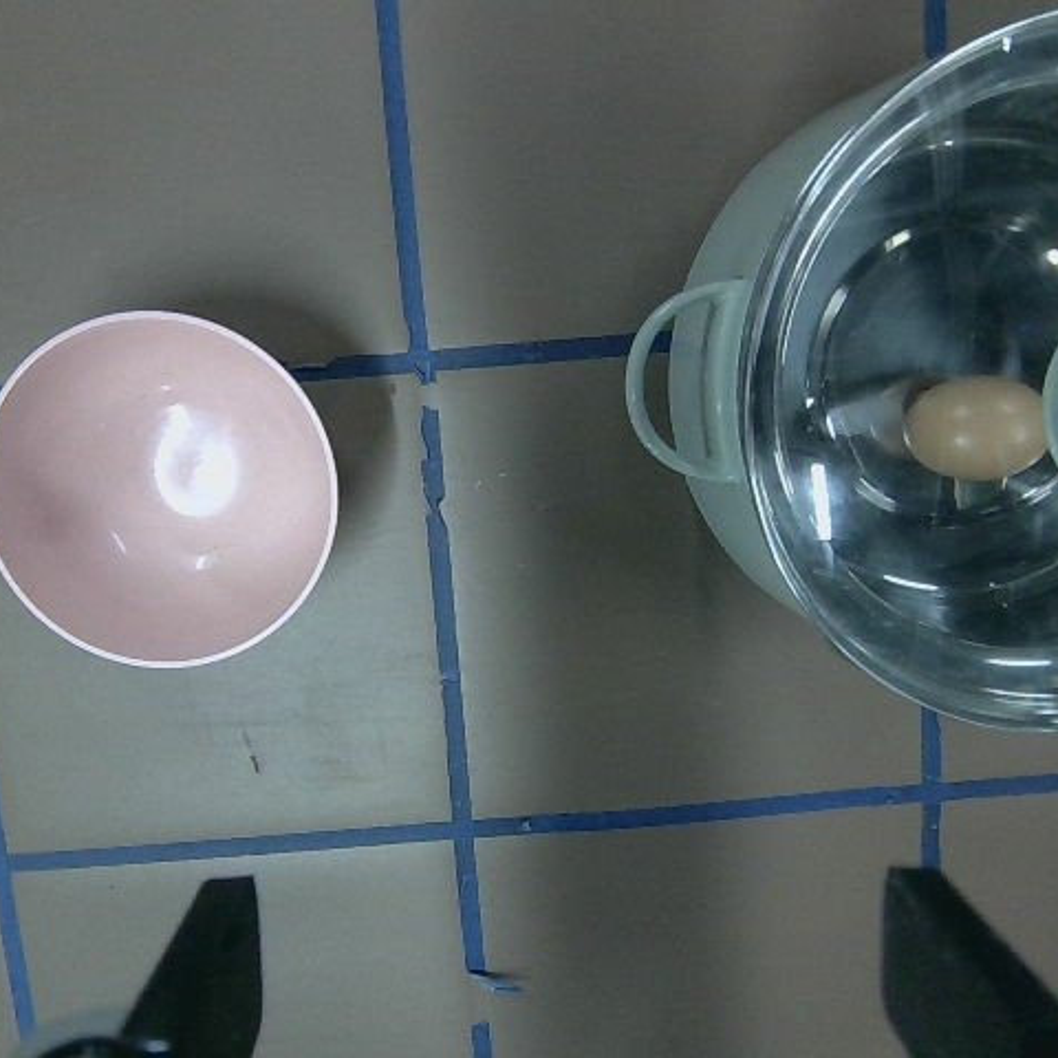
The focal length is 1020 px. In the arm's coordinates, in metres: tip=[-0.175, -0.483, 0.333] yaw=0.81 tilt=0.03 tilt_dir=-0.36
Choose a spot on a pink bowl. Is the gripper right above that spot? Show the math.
Pink bowl: at (157, 479)
Spot straight below the gripper: (507, 555)
Error right in the image ≈ -0.164 m
Error up in the image ≈ 0.043 m
Image right, in the arm's axes = (cos(yaw), sin(yaw)) = (cos(0.81), sin(0.81)) = (0.689, 0.724)
Image up, in the arm's axes = (-sin(yaw), cos(yaw)) = (-0.724, 0.689)
Move = error right × image right + error up × image up = -0.164 × (0.689, 0.724) + 0.043 × (-0.724, 0.689) = (-0.144, -0.089) m
New position = tip + move = (-0.175, -0.483) + (-0.144, -0.089) = (-0.319, -0.572) m
Distance to move = √((-0.144)² + (-0.089)²) = 0.169 m
Lined up (within 0.02 m)? 0.169 ≥ 0.02, so no
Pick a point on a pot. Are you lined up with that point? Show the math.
Pot: at (915, 298)
Spot straight below the gripper: (507, 555)
Error right in the image ≈ 0.175 m
Error up in the image ≈ 0.114 m
Image right, in the arm's axes = (cos(yaw), sin(yaw)) = (cos(0.81), sin(0.81)) = (0.689, 0.724)
Image up, in the arm's axes = (-sin(yaw), cos(yaw)) = (-0.724, 0.689)
Move = error right × image right + error up × image up = 0.175 × (0.689, 0.724) + 0.114 × (-0.724, 0.689) = (0.038, 0.205) m
New position = tip + move = (-0.175, -0.483) + (0.038, 0.205) = (-0.137, -0.278) m
Distance to move = √(0.038² + 0.205²) = 0.208 m
Lined up (within 0.02 m)? 0.208 ≥ 0.02, so no
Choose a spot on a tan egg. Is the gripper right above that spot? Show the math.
Tan egg: at (975, 428)
Spot straight below the gripper: (507, 555)
Error right in the image ≈ 0.180 m
Error up in the image ≈ 0.060 m
Image right, in the arm's axes = (cos(yaw), sin(yaw)) = (cos(0.81), sin(0.81)) = (0.689, 0.724)
Image up, in the arm's axes = (-sin(yaw), cos(yaw)) = (-0.724, 0.689)
Move = error right × image right + error up × image up = 0.180 × (0.689, 0.724) + 0.060 × (-0.724, 0.689) = (0.081, 0.172) m
New position = tip + move = (-0.175, -0.483) + (0.081, 0.172) = (-0.094, -0.311) m
Distance to move = √(0.081² + 0.172²) = 0.190 m
Lined up (within 0.02 m)? 0.190 ≥ 0.02, so no
